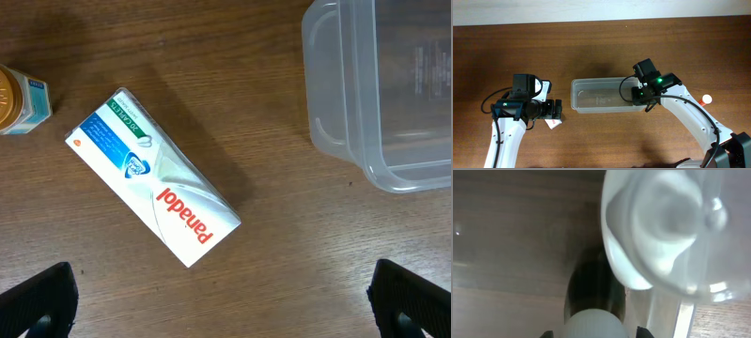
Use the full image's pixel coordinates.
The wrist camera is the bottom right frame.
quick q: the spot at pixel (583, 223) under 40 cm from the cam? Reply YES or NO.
YES.
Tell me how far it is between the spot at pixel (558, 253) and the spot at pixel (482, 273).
They're about 7.3 cm apart.
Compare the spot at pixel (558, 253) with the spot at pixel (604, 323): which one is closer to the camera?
The spot at pixel (604, 323) is the nearer one.
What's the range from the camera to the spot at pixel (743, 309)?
The depth is 19.9 cm.
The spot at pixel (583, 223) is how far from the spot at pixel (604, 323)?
Estimated: 11.3 cm.
